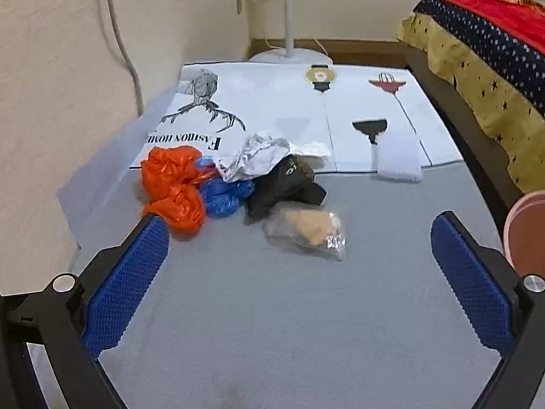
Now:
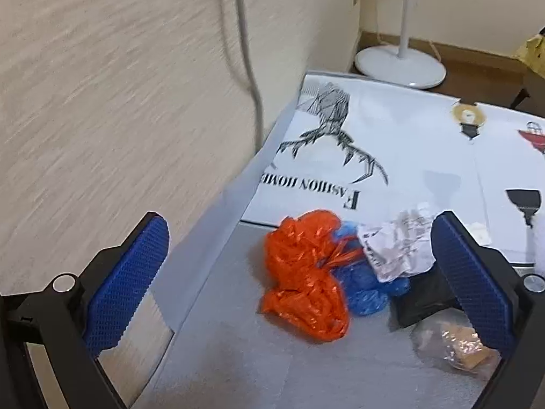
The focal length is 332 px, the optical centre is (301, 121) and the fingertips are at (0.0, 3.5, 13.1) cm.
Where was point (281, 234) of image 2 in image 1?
[150, 157]
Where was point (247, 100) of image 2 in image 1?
[126, 74]
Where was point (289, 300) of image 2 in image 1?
[158, 203]
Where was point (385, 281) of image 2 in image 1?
[230, 183]
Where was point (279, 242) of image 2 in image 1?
[148, 162]
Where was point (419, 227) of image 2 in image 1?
[257, 143]
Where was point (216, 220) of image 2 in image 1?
[107, 160]
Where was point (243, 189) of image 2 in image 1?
[129, 141]
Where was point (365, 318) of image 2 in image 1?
[224, 219]
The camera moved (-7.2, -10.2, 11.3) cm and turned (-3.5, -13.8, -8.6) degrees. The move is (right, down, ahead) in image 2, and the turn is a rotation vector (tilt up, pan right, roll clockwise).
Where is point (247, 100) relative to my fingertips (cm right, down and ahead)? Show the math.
Match in image 1: (126, 74)
Lens distortion: too large to triangulate
Estimated depth ≈ 35.9 cm
Right of the camera = (x - centre x) · depth / focal length = (247 - 301) · 35.9 / 332 = -5.8 cm
Down from the camera = (y - centre y) · depth / focal length = (100 - 121) · 35.9 / 332 = -2.3 cm
From the fingertips = (right, down, depth) - fingertips = (-5.8, -2.3, 35.9) - (0.0, 3.5, 13.1) = (-5.8, -5.8, 22.8) cm
Is that point where the fingertips would close? no
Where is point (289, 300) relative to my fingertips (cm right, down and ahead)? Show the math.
Match in image 1: (158, 203)
Lens distortion: too large to triangulate
Estimated depth ≈ 25.0 cm
Right of the camera ≈ -1.0 cm
Down from the camera ≈ 15.1 cm
From the fingertips = (right, down, depth) - fingertips = (-1.0, 15.1, 25.0) - (0.0, 3.5, 13.1) = (-1.0, 11.6, 11.9) cm
Is that point where the fingertips would close? no
